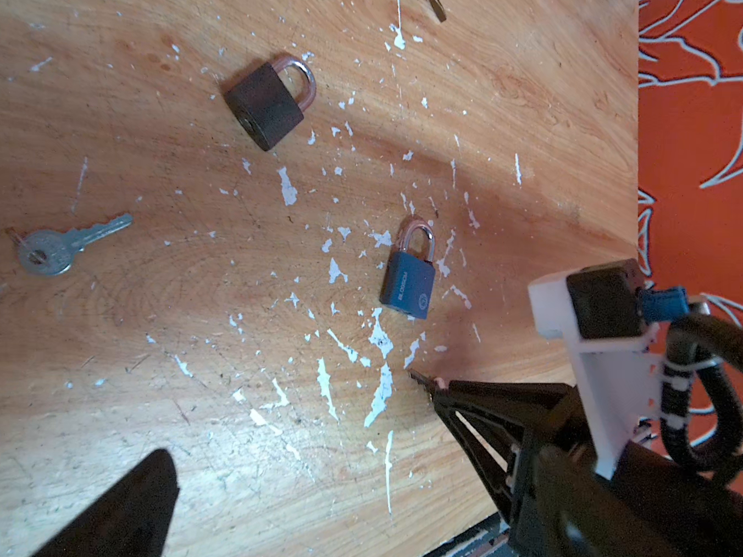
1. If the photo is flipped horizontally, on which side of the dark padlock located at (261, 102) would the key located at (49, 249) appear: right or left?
right
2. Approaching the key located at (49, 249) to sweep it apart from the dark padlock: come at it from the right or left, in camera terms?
right
